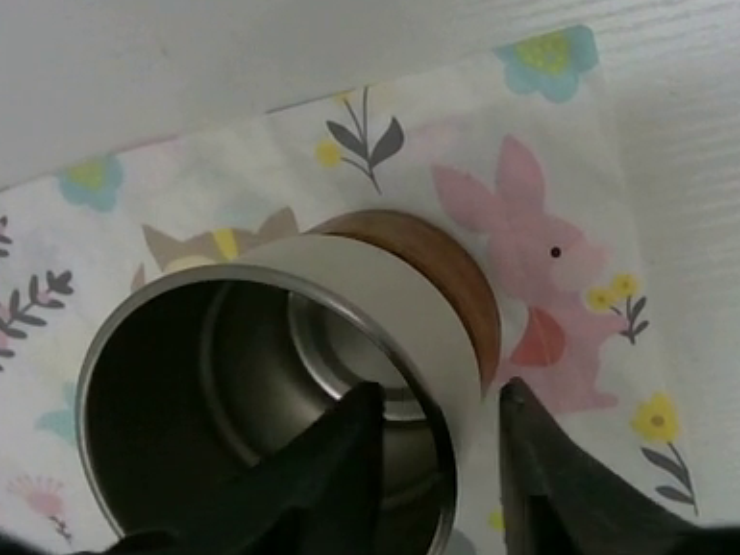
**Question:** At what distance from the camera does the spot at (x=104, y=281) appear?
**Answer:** Depth: 9.7 in.

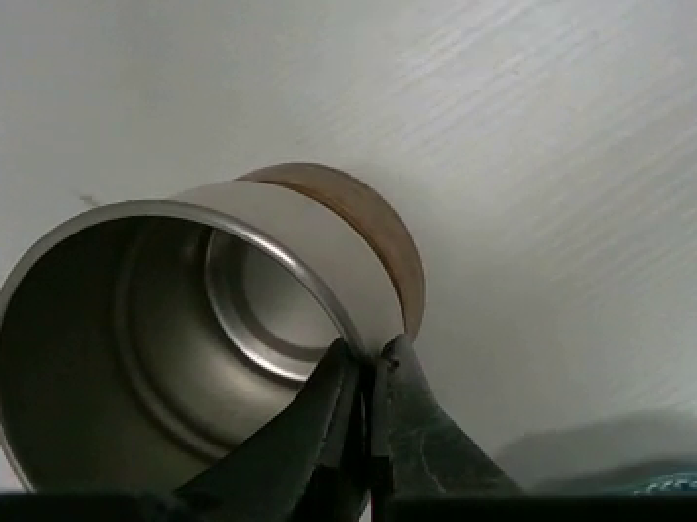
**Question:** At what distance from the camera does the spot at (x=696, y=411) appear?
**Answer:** Depth: 9.7 in.

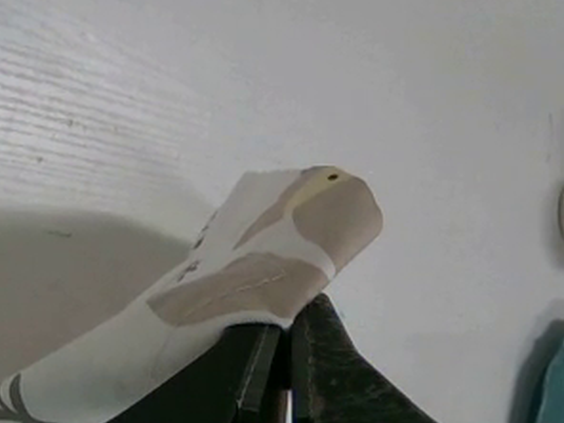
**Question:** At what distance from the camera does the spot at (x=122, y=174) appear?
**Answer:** Depth: 12.2 in.

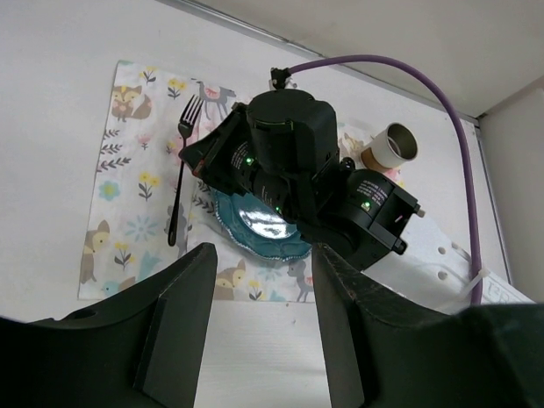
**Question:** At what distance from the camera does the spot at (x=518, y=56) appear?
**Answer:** Depth: 29.6 in.

